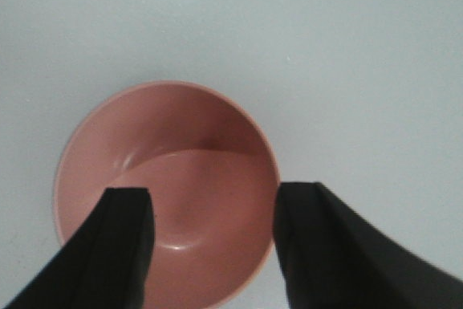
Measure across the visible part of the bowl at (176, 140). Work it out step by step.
Actual span: about 13.9 cm
Edge pixels: (84, 120), (262, 264)
Span in the image = sqrt((262 - 84)^2 + (264 - 120)^2) = 229 px
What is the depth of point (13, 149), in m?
0.303
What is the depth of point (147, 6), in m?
0.321
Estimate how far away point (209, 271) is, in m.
0.243
